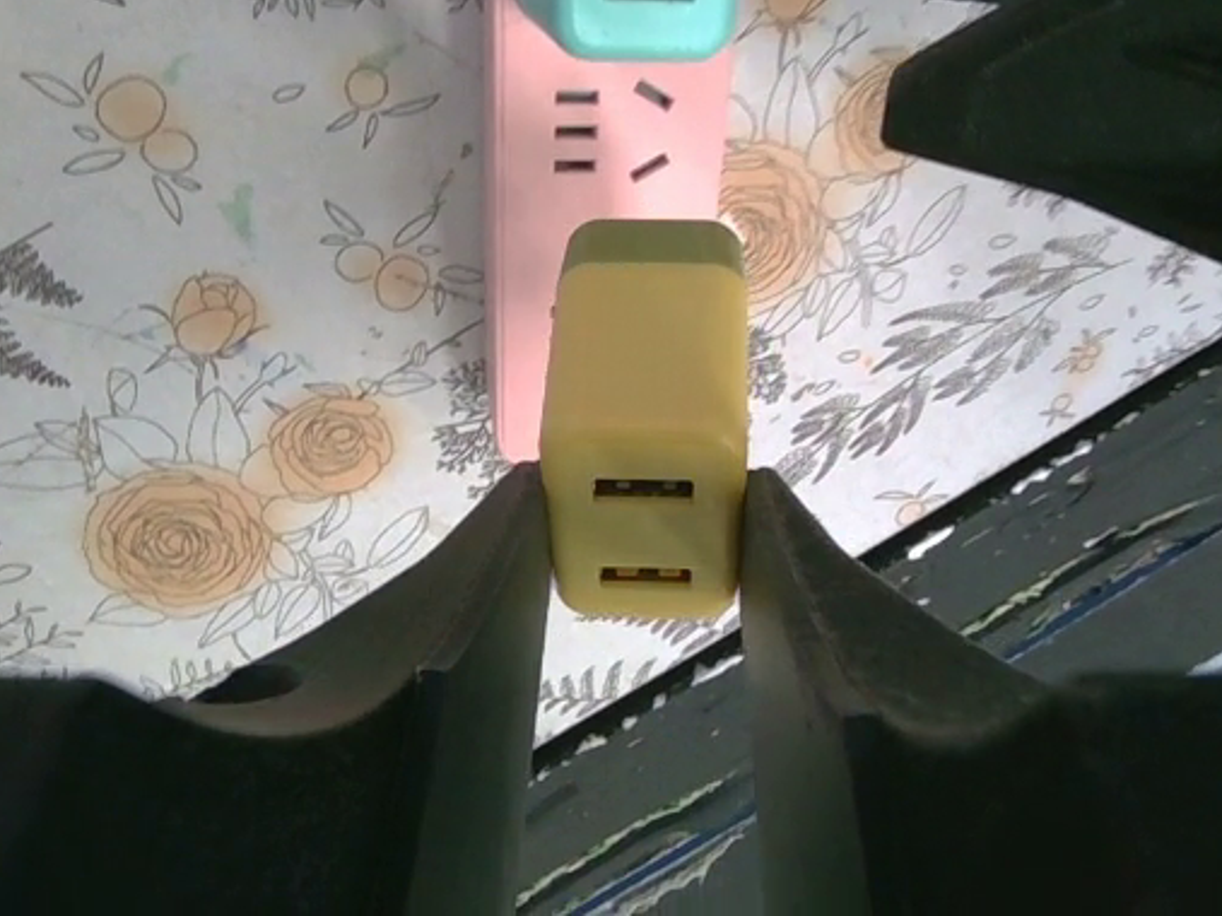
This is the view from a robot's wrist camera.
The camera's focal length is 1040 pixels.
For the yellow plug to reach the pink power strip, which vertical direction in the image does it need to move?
up

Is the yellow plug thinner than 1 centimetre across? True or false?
false

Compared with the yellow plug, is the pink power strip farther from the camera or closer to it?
farther

